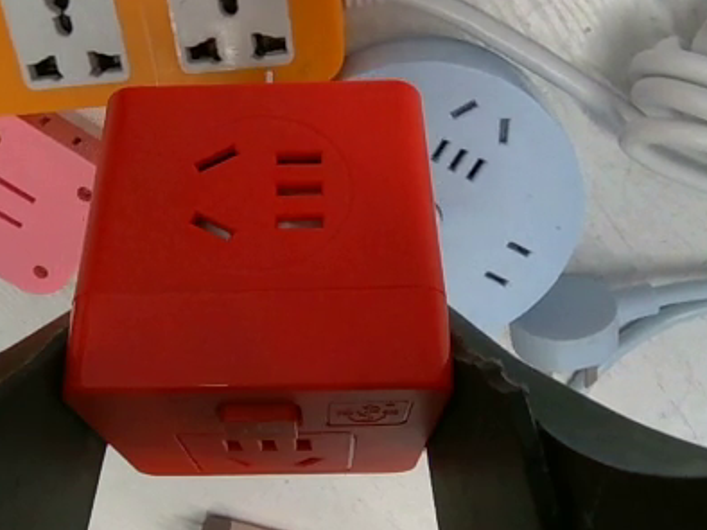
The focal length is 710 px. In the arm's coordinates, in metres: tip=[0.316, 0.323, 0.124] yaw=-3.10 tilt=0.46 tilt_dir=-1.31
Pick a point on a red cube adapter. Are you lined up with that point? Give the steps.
Red cube adapter: pixel (261, 309)
Where the gripper would land: (270, 309)
Offset right in the image ≈ 0.005 m
Offset up in the image ≈ 0.023 m
Image right, in the arm's axes = (cos(yaw), sin(yaw)) = (cos(-3.10), sin(-3.10)) = (-0.999, -0.042)
Image up, in the arm's axes = (-sin(yaw), cos(yaw)) = (0.042, -0.999)
Move = offset right × image right + offset up × image up = 0.005 × (-0.999, -0.042) + 0.023 × (0.042, -0.999) = (-0.004, -0.023) m
Goal = tip + move = (0.316, 0.323) + (-0.004, -0.023) = (0.312, 0.300) m
Distance to move = √((-0.004)² + (-0.023)²) = 0.023 m
Lined up (within 0.02 m)? 0.023 ≥ 0.02, so no
